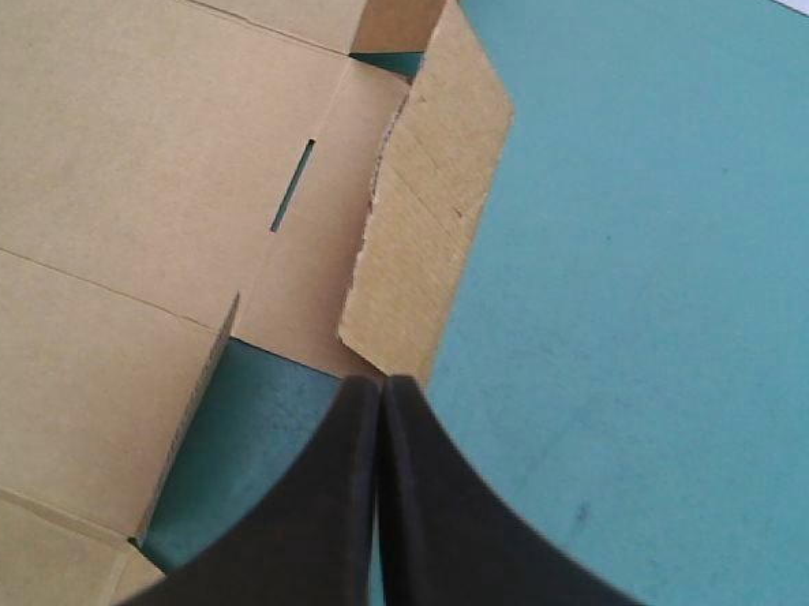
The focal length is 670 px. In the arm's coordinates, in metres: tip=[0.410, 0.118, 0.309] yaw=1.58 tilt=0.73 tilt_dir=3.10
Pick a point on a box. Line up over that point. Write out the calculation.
Box: at (161, 128)
Where the gripper would land: (343, 474)
Gap right in the picture ≈ -0.109 m
Gap up in the picture ≈ 0.181 m
Picture right, in the arm's axes = (cos(yaw), sin(yaw)) = (cos(1.58), sin(1.58)) = (-0.009, 1.000)
Picture up, in the arm's axes = (-sin(yaw), cos(yaw)) = (-1.000, -0.009)
Move = gap right × picture right + gap up × picture up = -0.109 × (-0.009, 1.000) + 0.181 × (-1.000, -0.009) = (-0.180, -0.111) m
Target = tip + move = (0.410, 0.118) + (-0.180, -0.111) = (0.230, 0.007) m
Length of the move = √((-0.180)² + (-0.111)²) = 0.211 m
Lined up before the move (within 0.02 m)? 0.211 ≥ 0.02, so no
